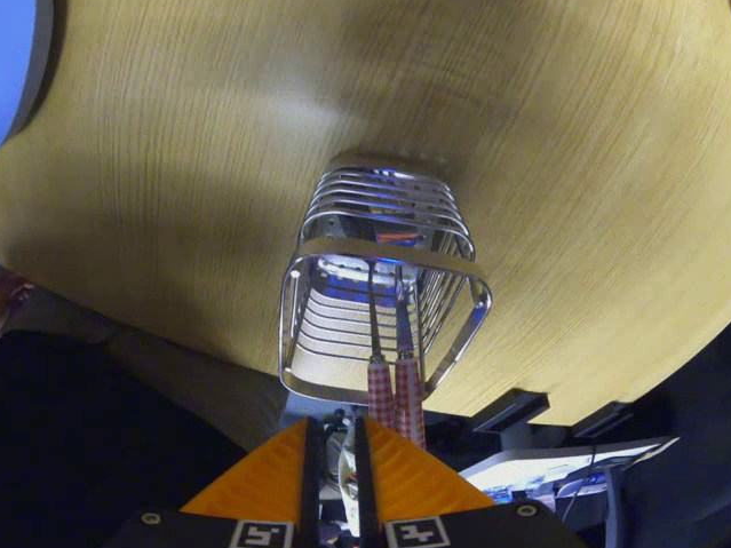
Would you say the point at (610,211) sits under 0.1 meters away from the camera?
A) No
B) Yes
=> A)
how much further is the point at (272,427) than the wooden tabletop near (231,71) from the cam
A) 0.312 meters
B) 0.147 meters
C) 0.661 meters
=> B)
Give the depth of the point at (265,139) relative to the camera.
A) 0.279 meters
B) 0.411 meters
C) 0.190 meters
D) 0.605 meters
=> C)
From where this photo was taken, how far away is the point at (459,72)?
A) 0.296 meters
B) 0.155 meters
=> B)
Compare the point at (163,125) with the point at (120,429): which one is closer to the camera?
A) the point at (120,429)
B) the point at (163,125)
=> B)
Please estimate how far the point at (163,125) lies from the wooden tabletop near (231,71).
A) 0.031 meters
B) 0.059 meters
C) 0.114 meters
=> B)
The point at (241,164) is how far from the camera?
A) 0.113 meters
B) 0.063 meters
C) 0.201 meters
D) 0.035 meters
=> C)
